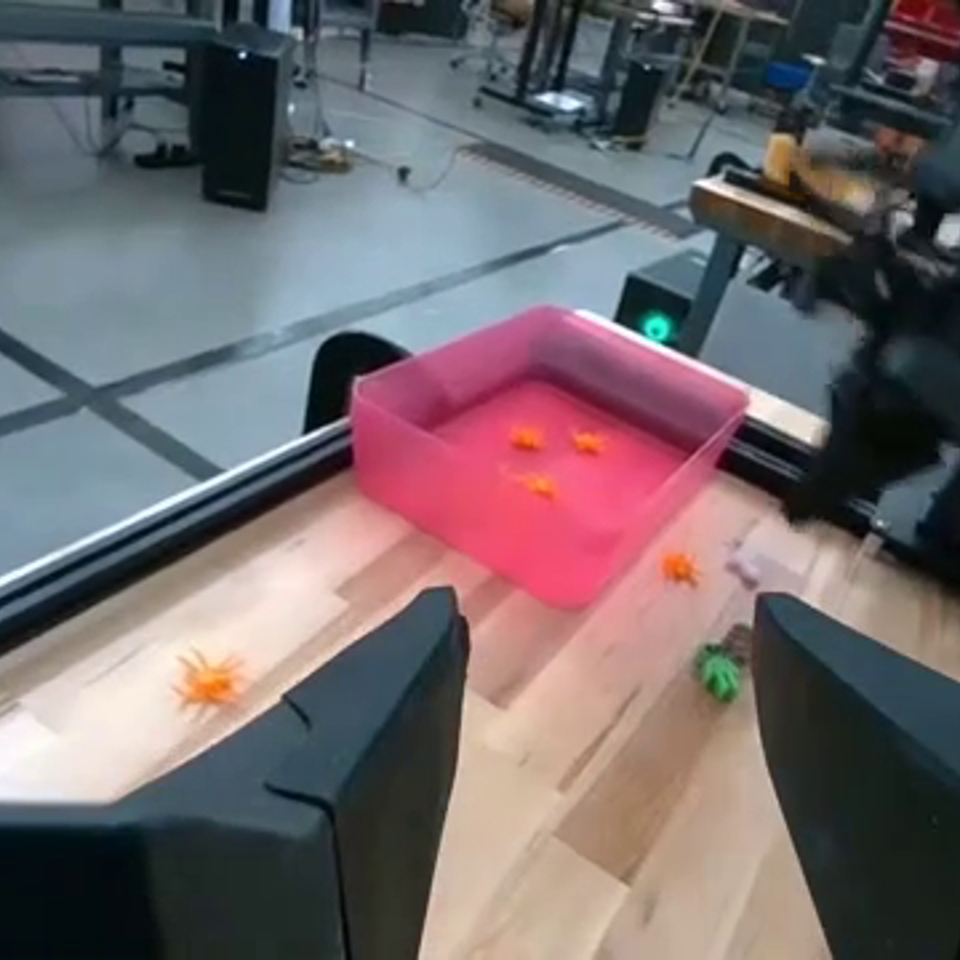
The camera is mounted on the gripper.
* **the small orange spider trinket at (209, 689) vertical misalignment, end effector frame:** Down by 16.1 centimeters
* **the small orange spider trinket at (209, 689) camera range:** 38.5 centimeters
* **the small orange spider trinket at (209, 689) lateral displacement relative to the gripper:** Left by 15.8 centimeters
